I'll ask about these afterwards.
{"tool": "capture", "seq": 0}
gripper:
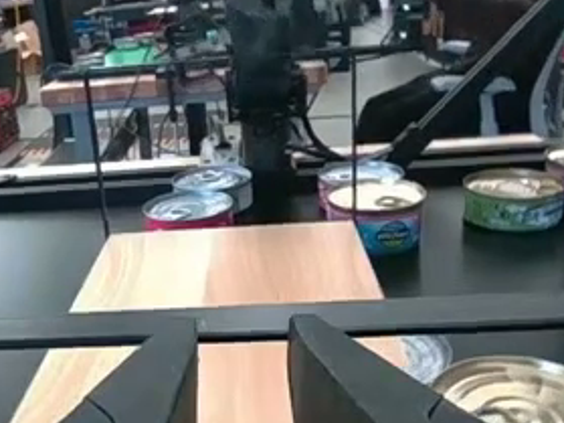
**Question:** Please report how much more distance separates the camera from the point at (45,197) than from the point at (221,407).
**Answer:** 431 mm.

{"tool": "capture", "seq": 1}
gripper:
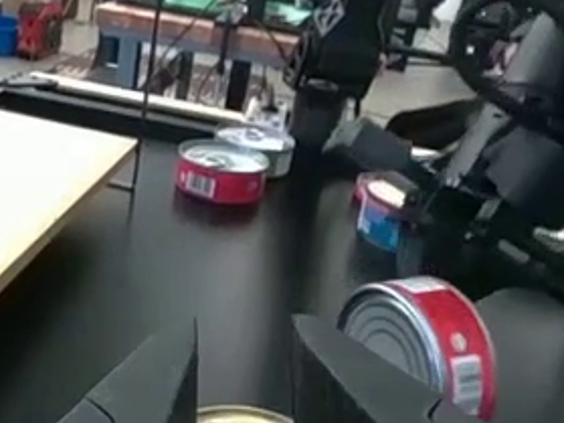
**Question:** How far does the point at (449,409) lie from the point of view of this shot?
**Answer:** 75 mm.

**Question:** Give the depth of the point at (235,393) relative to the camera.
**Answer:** 351 mm.

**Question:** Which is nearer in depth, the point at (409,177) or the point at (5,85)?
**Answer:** The point at (409,177).

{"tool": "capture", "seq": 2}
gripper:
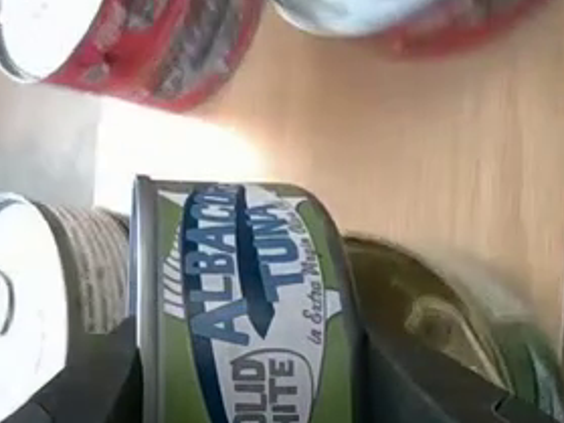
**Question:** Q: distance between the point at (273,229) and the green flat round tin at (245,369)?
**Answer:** 25 mm.

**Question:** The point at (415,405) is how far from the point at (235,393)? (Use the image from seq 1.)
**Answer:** 289 mm.

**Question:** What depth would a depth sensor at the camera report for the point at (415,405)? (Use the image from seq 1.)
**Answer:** 75 mm.

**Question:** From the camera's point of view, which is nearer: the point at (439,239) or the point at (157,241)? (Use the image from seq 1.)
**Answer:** The point at (439,239).

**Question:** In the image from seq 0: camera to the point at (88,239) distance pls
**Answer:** 657 mm.

